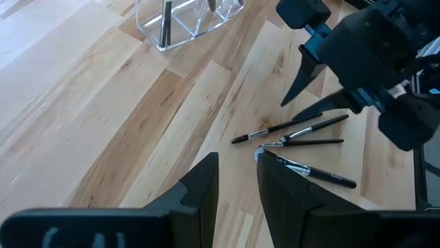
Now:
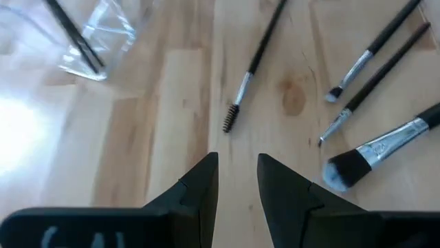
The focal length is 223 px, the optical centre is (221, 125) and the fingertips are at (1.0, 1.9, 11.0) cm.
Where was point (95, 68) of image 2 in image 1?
[164, 43]
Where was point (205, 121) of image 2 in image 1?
[213, 115]
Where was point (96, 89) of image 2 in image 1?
[156, 54]
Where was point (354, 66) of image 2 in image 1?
[300, 131]
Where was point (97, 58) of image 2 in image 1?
[169, 37]
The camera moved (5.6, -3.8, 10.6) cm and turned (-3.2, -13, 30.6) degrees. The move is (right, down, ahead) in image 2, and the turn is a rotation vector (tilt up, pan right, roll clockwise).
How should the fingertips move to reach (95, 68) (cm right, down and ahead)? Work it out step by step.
In image 1: (164, 43)
Lens distortion: small
With the camera's turn undone = (164, 43) rotated by (3.2, 13, -30.6) degrees = (178, 60)
Disparity in x = 178 − 95 = 83 px
Pixels from centre = 178 − 221 = -43 px
Depth = (focal length × move right − pixels from centre × move ahead) ÷ disparity = (223 × 5.6 − (-43) × 10.6) ÷ 83 = (1248.8 − (-455.8)) ÷ 83 = 1704.6 ÷ 83 = 20.5 cm
Right of the camera = (x − centre x) × depth ÷ focal length = (95 − 221) × 20.5 ÷ 223 = -11.6 cm
Down from the camera = (y − centre y) × depth ÷ focal length = (68 − 125) × 20.5 ÷ 223 = -5.2 cm
Offset = (right, down, depth) − fingertips = (-11.6, -5.2, 20.5) − (1.0, 1.9, 11.0) = (-12.6, -7.1, 9.5) cm
Between the fingers? no
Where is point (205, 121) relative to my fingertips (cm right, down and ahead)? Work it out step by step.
In image 1: (213, 115)
Lens distortion: small
With the camera's turn undone = (213, 115) rotated by (3.2, 13, -30.6) degrees = (254, 95)
Disparity in x = 254 − 205 = 49 px
Pixels from centre = 254 − 221 = 33 px
Depth = (focal length × move right − pixels from centre × move ahead) ÷ disparity = (223 × 5.6 − 33 × 10.6) ÷ 49 = (1248.8 − 349.8) ÷ 49 = 899 ÷ 49 = 18.3 cm
Right of the camera = (x − centre x) × depth ÷ focal length = (205 − 221) × 18.3 ÷ 223 = -1.3 cm
Down from the camera = (y − centre y) × depth ÷ focal length = (121 − 125) × 18.3 ÷ 223 = -0.3 cm
Offset = (right, down, depth) − fingertips = (-1.3, -0.3, 18.3) − (1.0, 1.9, 11.0) = (-2.3, -2.2, 7.3) cm
Between the fingers? no
